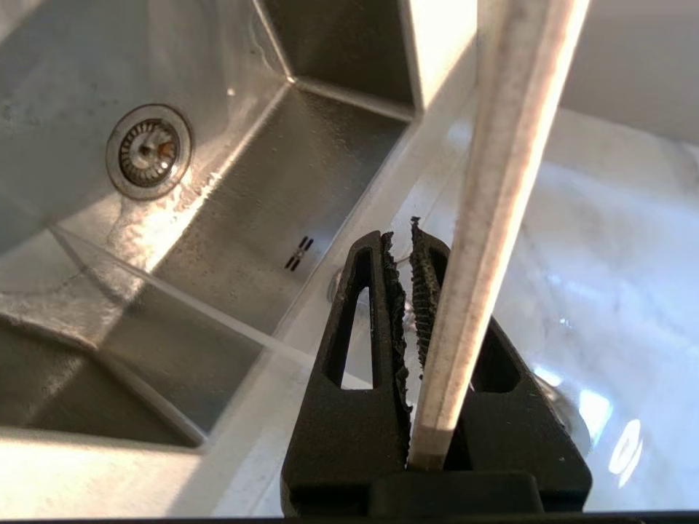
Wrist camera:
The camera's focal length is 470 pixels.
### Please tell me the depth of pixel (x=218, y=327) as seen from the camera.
57.4 cm

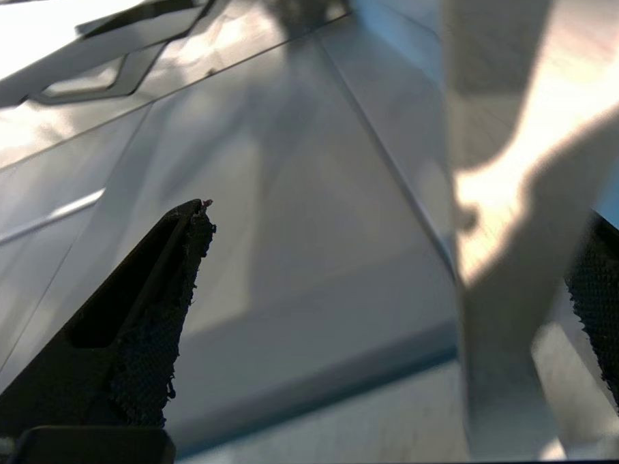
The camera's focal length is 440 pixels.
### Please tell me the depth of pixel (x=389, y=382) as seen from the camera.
19.0 cm

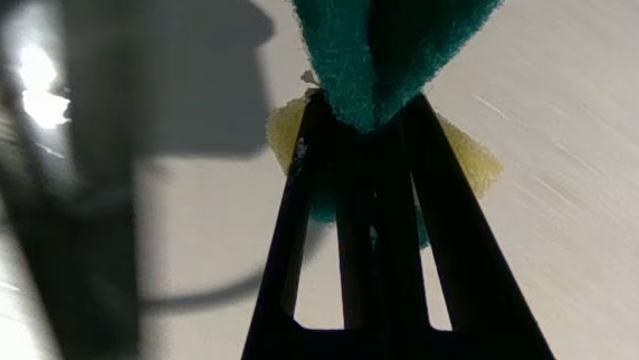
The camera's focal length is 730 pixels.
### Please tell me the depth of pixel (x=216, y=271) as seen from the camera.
36.1 cm

